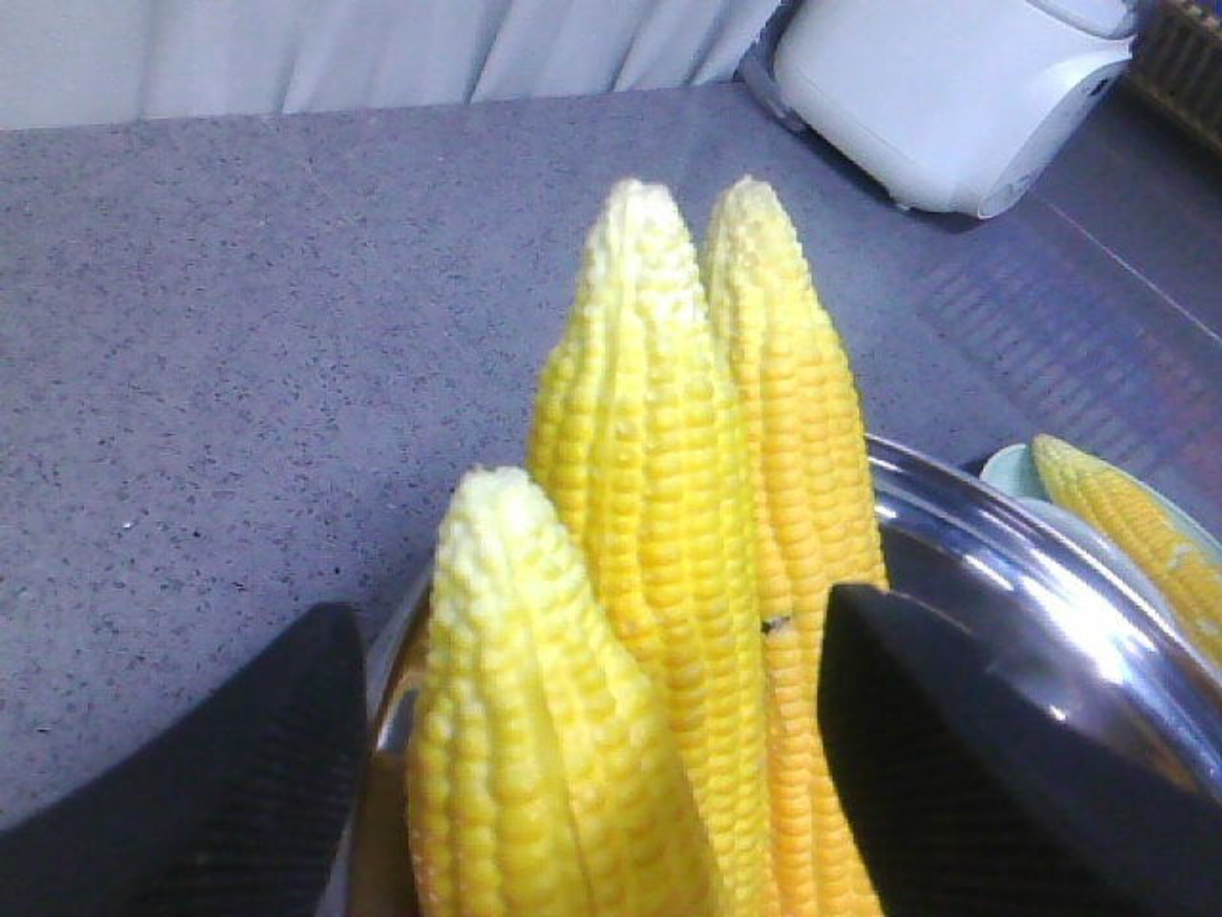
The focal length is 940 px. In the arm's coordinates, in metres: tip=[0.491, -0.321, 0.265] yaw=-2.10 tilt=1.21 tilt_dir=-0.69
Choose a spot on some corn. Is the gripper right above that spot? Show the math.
Corn: pixel (548, 793)
Spot straight below the gripper: (547, 706)
Gap right in the image: about 0.004 m
Gap up in the image: about -0.008 m
Image right, in the arm's axes = (cos(yaw), sin(yaw)) = (cos(-2.10), sin(-2.10)) = (-0.505, -0.863)
Image up, in the arm's axes = (-sin(yaw), cos(yaw)) = (0.863, -0.505)
Move = gap right * image right + gap up * image up = 0.004 * (-0.505, -0.863) + (-0.008) * (0.863, -0.505) = (-0.009, 0.001) m
Target = tip + move = (0.491, -0.321) + (-0.009, 0.001) = (0.482, -0.320) m
Distance to move = sqrt((-0.009)^2 + 0.001^2) = 0.009 m
Lined up (within 0.02 m)? 0.009 < 0.02, so yes
